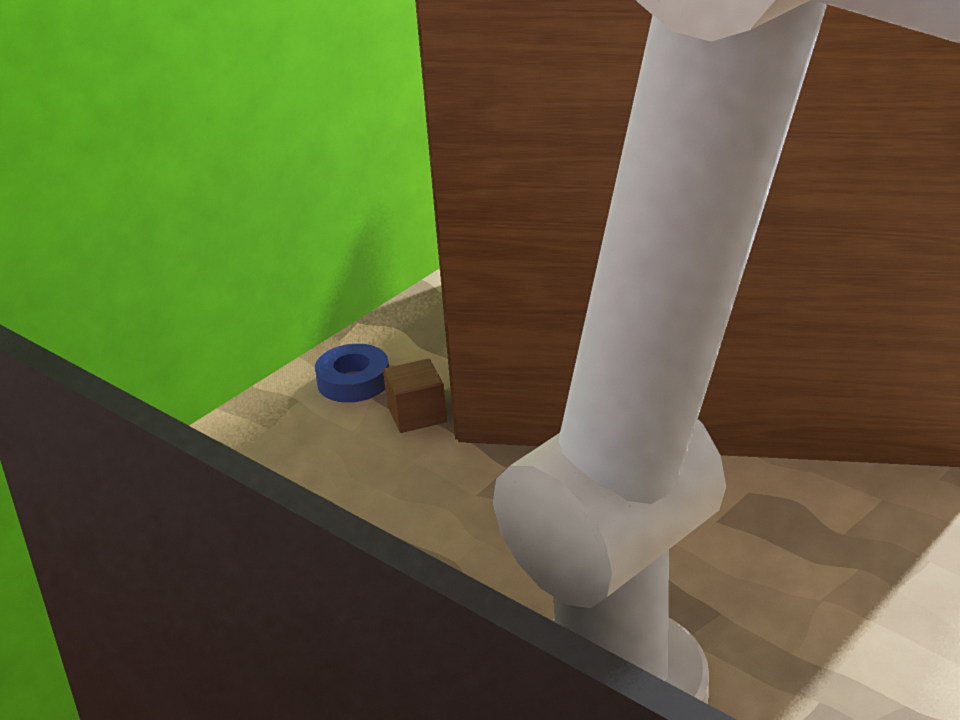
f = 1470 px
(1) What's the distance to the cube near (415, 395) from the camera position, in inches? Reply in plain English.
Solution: Estimated at 48.1 inches.
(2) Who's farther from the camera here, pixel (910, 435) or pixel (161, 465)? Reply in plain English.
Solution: Pixel (910, 435), by depth.
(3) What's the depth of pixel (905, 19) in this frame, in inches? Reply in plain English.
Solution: Roughly 23.2 inches from the viewpoint.
